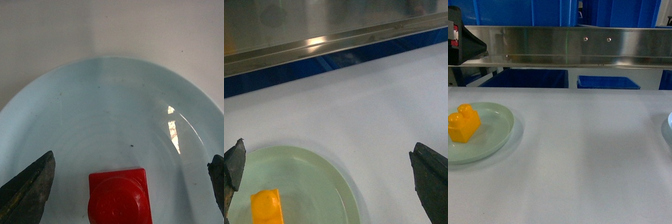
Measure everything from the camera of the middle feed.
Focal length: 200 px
Estimate the gripper-frame move that brings the fingertips to the orange-yellow plastic brick near (266, 206).
Answer:
Left by 4.8 centimetres, down by 10.7 centimetres, forward by 4.2 centimetres.
The pale green round plate near (319, 179) - up or down from the gripper's centerline in the wrist image?
Answer:
Down.
how far ahead along the gripper direction is the pale green round plate near (319, 179)
Answer:
10.5 centimetres.
